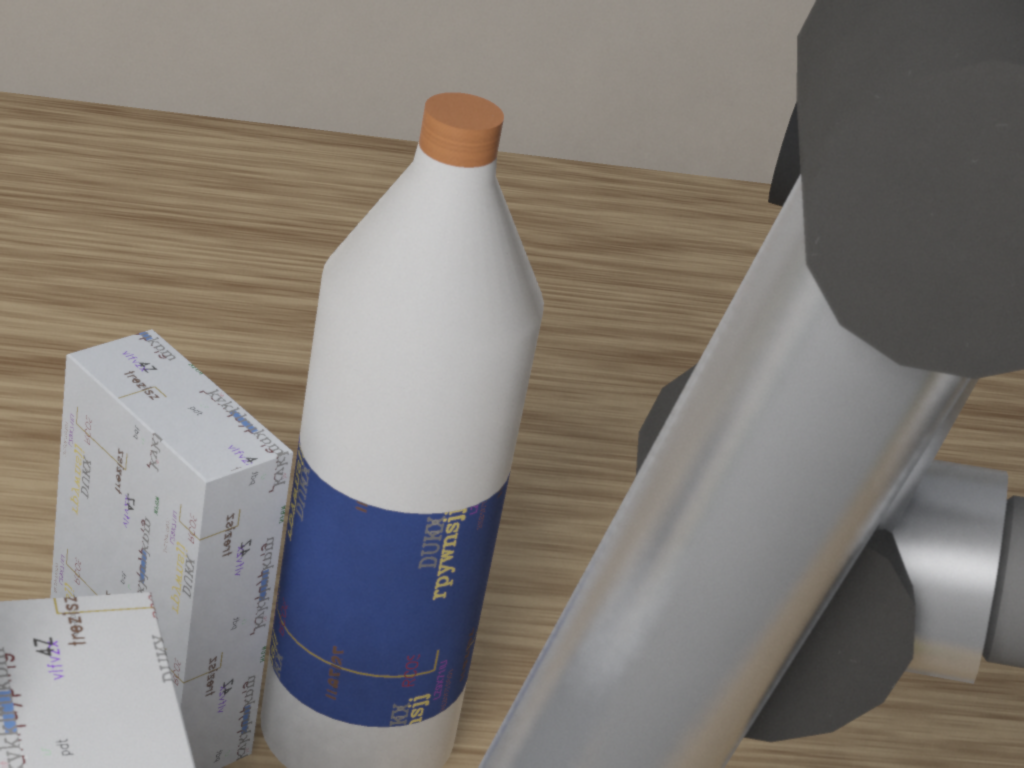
[request] Which of the bottle at pixel (403, 459) and pixel (885, 194) is at the greater distance from the camera?
[reply] The bottle at pixel (403, 459).
[request] Compute the depth of pixel (360, 655) in camera coordinates. I need it in millimetres. Say it as you would aloud.
[reply] Nine hundred three millimetres.
[request] What's the distance to the box at pixel (175, 523) from the camera position, in millimetres? Say it as you would aloud.
[reply] Eight hundred sixty-six millimetres.
